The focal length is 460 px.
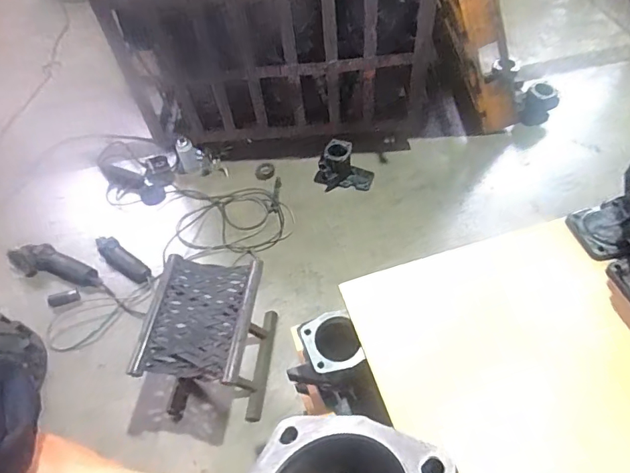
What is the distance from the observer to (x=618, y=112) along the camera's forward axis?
1805 mm

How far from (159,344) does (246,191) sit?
765 millimetres

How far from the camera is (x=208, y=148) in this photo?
1.791m

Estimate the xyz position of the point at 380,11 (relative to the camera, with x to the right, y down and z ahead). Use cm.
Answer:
(19.5, -66.6, 137.7)

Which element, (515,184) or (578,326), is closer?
(578,326)

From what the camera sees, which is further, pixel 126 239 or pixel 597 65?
pixel 597 65

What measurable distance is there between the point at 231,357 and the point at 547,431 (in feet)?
2.087

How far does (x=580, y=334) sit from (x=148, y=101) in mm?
1633

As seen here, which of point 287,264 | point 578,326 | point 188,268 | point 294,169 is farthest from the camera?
point 294,169

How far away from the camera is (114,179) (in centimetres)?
174.7

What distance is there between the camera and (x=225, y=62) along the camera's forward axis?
60.52 inches

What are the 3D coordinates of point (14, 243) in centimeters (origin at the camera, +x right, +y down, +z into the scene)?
(-100.2, 2.3, 155.0)

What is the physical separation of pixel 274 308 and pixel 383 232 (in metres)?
0.458

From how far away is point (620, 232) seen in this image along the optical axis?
0.753 m

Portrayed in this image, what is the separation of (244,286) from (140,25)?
953 mm

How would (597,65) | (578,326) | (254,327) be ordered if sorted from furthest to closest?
(597,65) > (254,327) > (578,326)

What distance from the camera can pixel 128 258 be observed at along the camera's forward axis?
5.023ft

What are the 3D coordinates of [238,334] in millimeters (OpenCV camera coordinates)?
(-177, 228, 1081)

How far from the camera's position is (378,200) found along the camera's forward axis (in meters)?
1.661

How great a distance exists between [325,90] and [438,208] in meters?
0.563

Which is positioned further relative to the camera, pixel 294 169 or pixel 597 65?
pixel 597 65

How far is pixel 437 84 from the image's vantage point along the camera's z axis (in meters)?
1.661

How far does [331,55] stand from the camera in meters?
1.474
